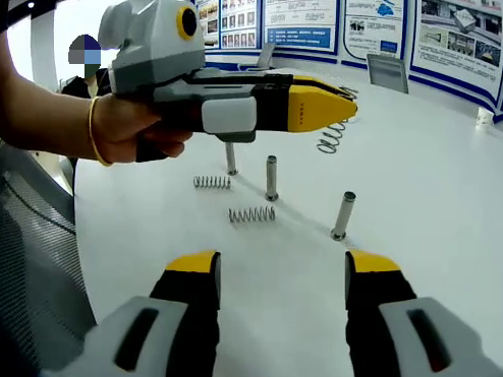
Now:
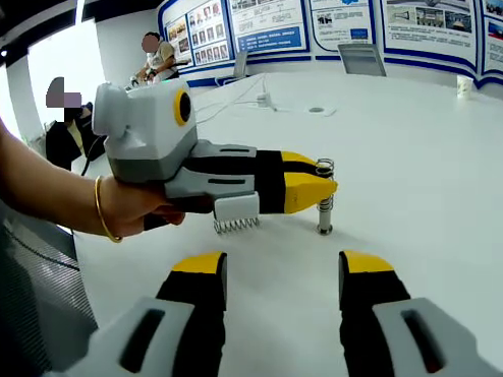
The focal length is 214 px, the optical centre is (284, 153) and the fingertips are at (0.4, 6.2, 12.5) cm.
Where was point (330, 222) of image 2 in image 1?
[345, 229]
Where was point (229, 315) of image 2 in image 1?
[223, 314]
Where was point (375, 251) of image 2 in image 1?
[382, 253]
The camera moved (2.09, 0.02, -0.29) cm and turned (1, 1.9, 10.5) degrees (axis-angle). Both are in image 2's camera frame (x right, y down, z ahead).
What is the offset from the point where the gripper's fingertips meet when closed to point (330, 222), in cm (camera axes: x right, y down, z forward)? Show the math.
Same point in image 1: (345, 229)
Lens distortion: too large to triangulate
Estimated depth ≈ 20.4 cm
Right of the camera ≈ 4.7 cm
Down from the camera ≈ 6.9 cm
From the fingertips = (right, down, depth) - fingertips = (4.7, 6.9, 20.4) - (0.4, 6.2, 12.5) = (4.3, 0.7, 7.9) cm
Is that point where the fingertips would close? no
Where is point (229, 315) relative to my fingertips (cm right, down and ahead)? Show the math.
Same point in image 1: (223, 314)
Lens distortion: too large to triangulate
Estimated depth ≈ 13.7 cm
Right of the camera ≈ -4.5 cm
Down from the camera ≈ 13.6 cm
From the fingertips = (right, down, depth) - fingertips = (-4.5, 13.6, 13.7) - (0.4, 6.2, 12.5) = (-4.9, 7.4, 1.2) cm
Is that point where the fingertips would close? no
